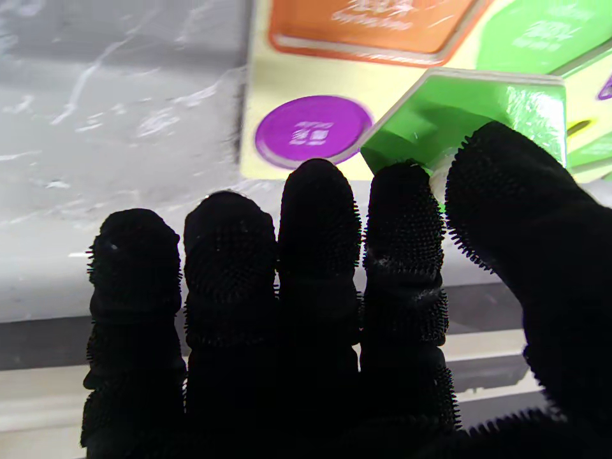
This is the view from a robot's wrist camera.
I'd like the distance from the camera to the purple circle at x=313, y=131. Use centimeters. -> 14.4cm.
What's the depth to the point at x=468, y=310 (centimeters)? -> 55.7cm.
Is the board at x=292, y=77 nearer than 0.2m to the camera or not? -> Yes.
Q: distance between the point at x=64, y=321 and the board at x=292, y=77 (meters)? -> 0.447m.
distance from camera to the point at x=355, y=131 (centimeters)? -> 14.7cm.
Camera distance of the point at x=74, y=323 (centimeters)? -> 42.2cm.
